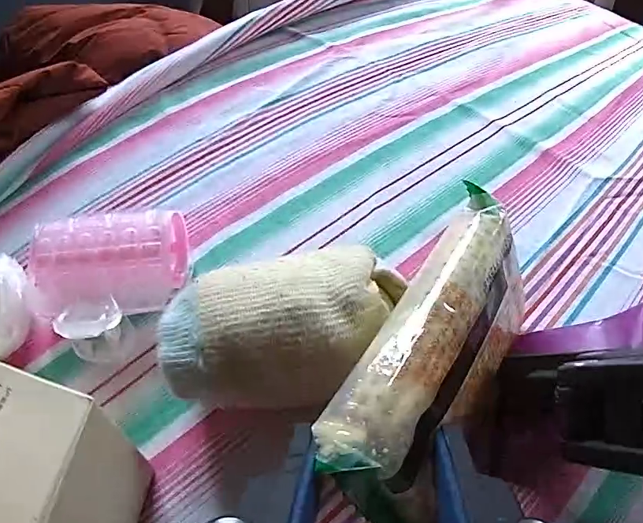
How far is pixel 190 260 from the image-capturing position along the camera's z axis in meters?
0.208

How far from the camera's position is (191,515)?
0.444 feet

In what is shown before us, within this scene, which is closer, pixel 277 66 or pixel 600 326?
pixel 600 326

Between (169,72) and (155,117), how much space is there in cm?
4.6

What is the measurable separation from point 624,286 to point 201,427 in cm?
19.0

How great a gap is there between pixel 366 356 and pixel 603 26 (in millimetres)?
527

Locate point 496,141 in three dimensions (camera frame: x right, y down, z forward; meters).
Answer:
(0.100, -0.072, 0.266)

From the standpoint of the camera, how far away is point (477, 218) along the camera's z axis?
13.6 cm

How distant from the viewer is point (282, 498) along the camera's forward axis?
8.4 centimetres

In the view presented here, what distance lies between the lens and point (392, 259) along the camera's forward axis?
0.206 meters

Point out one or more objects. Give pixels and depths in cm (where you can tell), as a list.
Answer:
- cream knitted roll (268, 335): 13.4 cm
- cream box (0, 453): 9.8 cm
- pink hair roller (110, 259): 17.3 cm
- striped tablecloth (456, 114): 28.4 cm
- clear cracker packet (433, 342)

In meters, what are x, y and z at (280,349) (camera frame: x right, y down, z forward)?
(-0.012, 0.024, 0.131)

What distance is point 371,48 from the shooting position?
0.347 metres

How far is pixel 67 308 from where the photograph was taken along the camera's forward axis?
0.165m

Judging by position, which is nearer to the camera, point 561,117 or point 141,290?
point 141,290

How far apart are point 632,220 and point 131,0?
82.7 cm

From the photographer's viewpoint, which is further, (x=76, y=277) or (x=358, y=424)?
(x=76, y=277)

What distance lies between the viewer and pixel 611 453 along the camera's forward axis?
0.208 feet
